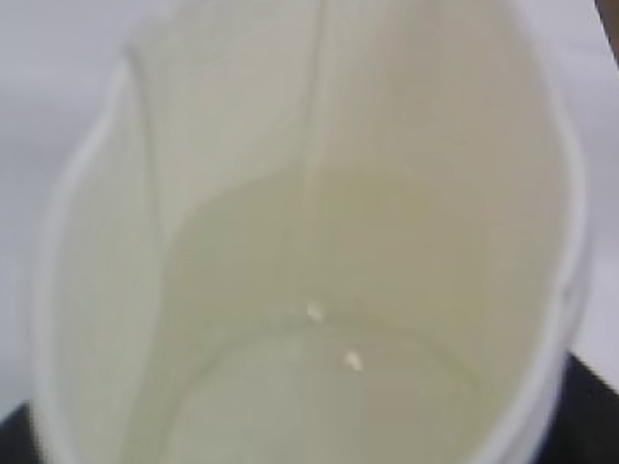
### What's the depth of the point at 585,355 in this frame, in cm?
25.6 cm

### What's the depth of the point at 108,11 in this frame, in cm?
34.6 cm

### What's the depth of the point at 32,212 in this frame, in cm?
26.0 cm

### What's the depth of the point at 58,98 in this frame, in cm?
30.1 cm

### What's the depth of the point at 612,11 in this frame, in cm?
214.4 cm

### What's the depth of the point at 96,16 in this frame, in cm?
34.2 cm

